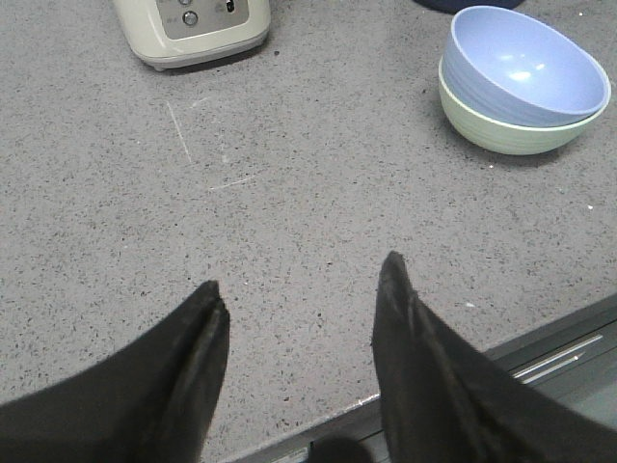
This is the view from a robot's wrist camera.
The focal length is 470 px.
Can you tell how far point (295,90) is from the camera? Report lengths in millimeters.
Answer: Around 475 mm.
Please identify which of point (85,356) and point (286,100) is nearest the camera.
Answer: It looks like point (85,356) is nearer.
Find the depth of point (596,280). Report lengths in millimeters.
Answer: Approximately 338 mm.
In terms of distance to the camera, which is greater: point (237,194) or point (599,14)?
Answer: Point (599,14) is the more distant one.
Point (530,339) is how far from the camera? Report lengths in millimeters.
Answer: About 317 mm.
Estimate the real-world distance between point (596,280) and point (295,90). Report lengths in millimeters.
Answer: Approximately 306 mm.
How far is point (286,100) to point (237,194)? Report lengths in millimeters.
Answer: Roughly 122 mm in a straight line.
